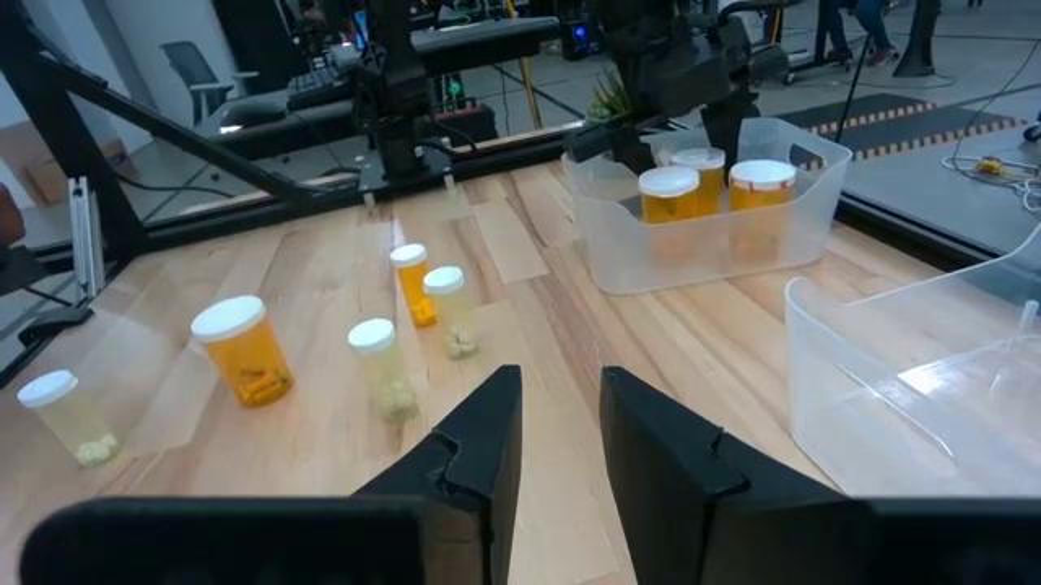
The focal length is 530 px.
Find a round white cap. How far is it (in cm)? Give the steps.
Pixel: (370, 338)
Opposite edges: (348, 336), (394, 336)
Size in pixels = 394 - 348 = 46 px
Physical size ~ 2.6 cm
Distance = focal length * physical size / size in pixels = 530 * 2.6 / 46 = 30.0 cm
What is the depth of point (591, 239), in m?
0.381
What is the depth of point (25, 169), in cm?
350.9
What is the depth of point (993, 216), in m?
2.050
